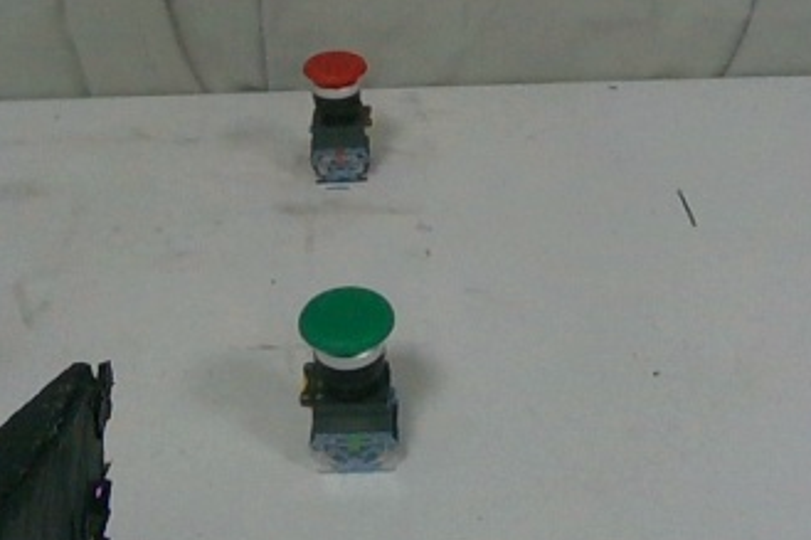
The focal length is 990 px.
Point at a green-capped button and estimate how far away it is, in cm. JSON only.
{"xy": [346, 321], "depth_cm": 38.6}
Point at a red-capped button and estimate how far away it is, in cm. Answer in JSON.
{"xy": [341, 67], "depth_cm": 58.1}
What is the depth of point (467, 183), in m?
0.61
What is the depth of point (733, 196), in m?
0.59
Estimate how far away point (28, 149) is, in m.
0.66
